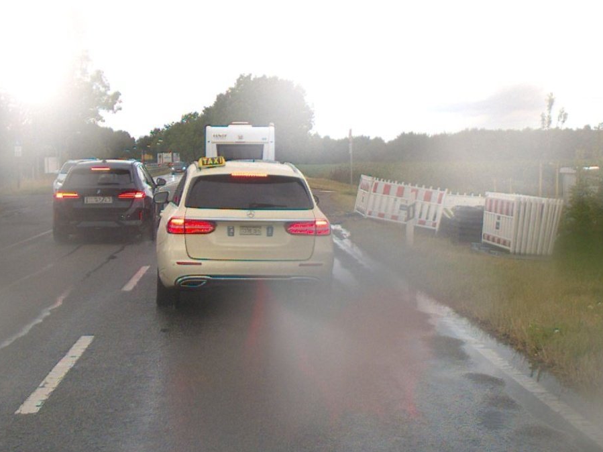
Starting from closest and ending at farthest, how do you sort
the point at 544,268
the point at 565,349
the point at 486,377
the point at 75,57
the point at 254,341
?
the point at 486,377, the point at 565,349, the point at 254,341, the point at 544,268, the point at 75,57

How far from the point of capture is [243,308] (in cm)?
1071

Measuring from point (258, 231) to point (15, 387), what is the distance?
3.65m

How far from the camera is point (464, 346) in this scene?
357 inches

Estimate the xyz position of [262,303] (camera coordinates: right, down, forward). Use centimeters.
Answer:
(-40, 75, 1109)

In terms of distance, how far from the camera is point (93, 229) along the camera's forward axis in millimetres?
19012

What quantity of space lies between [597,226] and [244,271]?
13.8 m

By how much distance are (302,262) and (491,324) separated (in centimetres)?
185

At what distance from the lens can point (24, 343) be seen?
9016 millimetres

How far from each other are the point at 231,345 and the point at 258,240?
1.07 meters

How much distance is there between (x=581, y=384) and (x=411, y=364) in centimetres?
137

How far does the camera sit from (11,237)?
21784 millimetres

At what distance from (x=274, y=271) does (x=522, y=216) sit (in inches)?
436

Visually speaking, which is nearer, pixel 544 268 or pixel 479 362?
pixel 479 362

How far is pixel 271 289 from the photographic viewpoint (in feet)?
34.3

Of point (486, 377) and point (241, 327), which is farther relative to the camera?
point (241, 327)

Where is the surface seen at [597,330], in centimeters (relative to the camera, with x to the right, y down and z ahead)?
(245, 82, 917)

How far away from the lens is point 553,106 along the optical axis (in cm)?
3454

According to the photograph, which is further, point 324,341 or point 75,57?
point 75,57

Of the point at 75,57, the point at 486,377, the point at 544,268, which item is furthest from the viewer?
the point at 75,57

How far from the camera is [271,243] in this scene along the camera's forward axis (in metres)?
10.4

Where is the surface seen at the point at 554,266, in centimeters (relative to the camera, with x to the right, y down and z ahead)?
(423, 64, 1844)

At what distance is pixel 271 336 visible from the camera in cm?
1040
